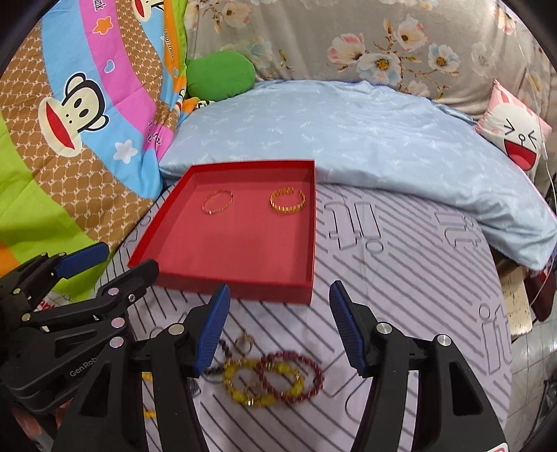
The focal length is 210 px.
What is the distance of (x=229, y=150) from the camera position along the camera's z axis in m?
0.426

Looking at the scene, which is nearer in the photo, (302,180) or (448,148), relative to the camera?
(302,180)

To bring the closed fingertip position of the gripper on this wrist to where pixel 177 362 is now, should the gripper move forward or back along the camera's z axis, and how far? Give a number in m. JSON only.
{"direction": "back", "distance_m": 0.072}

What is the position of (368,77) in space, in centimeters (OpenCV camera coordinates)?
(42.8, -75.4, 77.4)

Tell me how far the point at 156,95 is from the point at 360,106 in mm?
670

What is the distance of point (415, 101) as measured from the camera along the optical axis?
69.0 centimetres

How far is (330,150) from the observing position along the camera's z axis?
403 mm

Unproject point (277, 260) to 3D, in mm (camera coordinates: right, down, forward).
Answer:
(-3, 35, 281)

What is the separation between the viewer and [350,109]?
591mm

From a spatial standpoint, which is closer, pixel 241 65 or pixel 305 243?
pixel 305 243

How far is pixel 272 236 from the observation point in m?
0.309

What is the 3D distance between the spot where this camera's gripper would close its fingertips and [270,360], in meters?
0.113

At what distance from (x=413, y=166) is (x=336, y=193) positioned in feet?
0.593

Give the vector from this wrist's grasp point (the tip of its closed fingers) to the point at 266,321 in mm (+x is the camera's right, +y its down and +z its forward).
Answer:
(-16, 61, 99)

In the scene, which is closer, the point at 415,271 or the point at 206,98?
the point at 415,271

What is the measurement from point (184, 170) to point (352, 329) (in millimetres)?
463

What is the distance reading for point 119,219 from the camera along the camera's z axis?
1.136ft

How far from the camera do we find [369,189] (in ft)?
1.195

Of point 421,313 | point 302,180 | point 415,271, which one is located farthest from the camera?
point 302,180

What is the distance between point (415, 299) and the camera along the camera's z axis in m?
0.220

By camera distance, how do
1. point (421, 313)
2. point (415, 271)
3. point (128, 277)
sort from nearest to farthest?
1. point (128, 277)
2. point (421, 313)
3. point (415, 271)

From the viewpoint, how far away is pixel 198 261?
28.9 centimetres

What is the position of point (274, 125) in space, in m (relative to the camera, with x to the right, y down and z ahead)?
(-0.013, -0.280, 0.509)

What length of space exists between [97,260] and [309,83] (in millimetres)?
1051

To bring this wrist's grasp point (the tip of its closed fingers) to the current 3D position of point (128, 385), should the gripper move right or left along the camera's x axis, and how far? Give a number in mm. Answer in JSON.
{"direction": "left", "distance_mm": 53}

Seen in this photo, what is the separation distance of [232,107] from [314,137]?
41.7cm

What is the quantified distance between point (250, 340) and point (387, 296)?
0.549 feet
